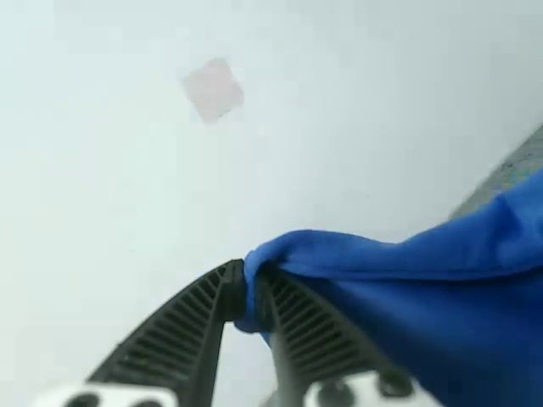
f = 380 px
In this image, the depth of point [462, 180] is roughly 63.2 centimeters.
Comparing how far point [68, 99] and point [384, 115] are from the camera, the farther is point [384, 115].
From where the picture was taken, point [254, 372] is about 53.7 centimeters away.
Point [316, 394] and point [170, 263] sit about 43.3 centimeters from each other.
Of the two, point [170, 263] and point [316, 394], the one nearest the camera is point [316, 394].
From the lens, point [59, 171] is about 43.1 centimeters away.
